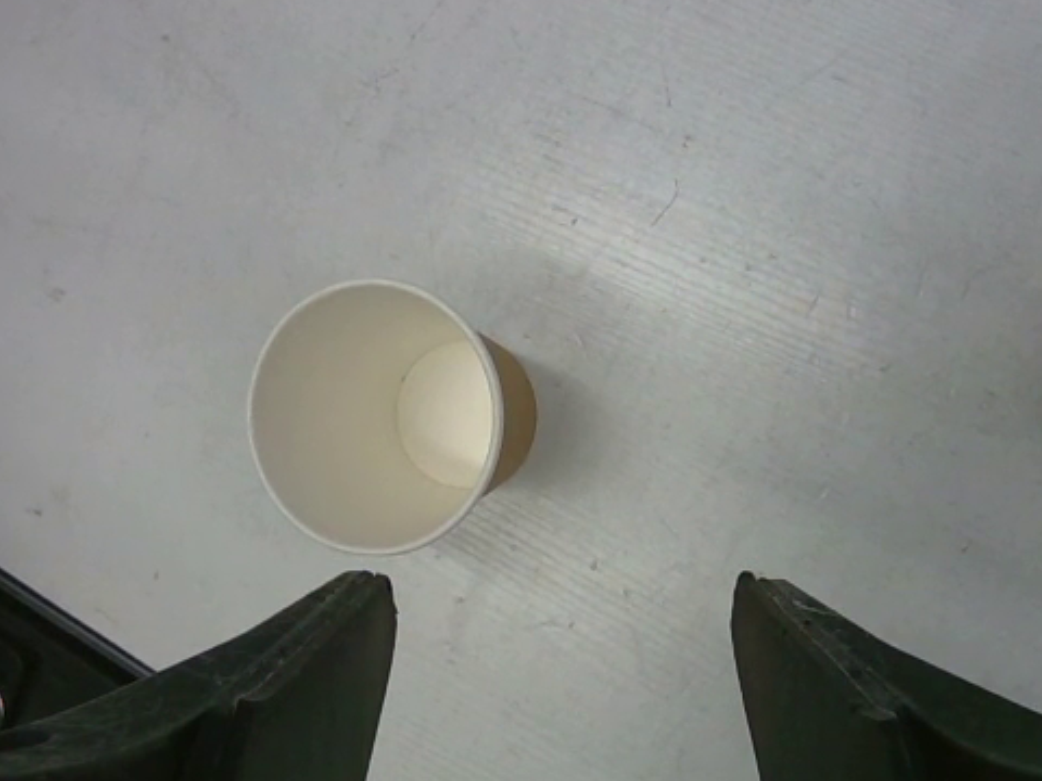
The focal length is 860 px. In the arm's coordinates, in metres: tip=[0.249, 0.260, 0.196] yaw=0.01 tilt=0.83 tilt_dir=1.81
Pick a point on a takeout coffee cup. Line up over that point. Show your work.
Takeout coffee cup: pixel (391, 413)
Spot straight below the gripper: (672, 464)
Gap right in the picture ≈ -0.118 m
Gap up in the picture ≈ 0.019 m
Picture right, in the arm's axes = (cos(yaw), sin(yaw)) = (cos(0.01), sin(0.01)) = (1.000, 0.010)
Picture up, in the arm's axes = (-sin(yaw), cos(yaw)) = (-0.010, 1.000)
Move = gap right × picture right + gap up × picture up = -0.118 × (1.000, 0.010) + 0.019 × (-0.010, 1.000) = (-0.118, 0.018) m
New position = tip + move = (0.249, 0.260) + (-0.118, 0.018) = (0.131, 0.278) m
Length of the move = √((-0.118)² + 0.018²) = 0.119 m
Lined up to begin with (within 0.02 m)? 0.119 ≥ 0.02, so no
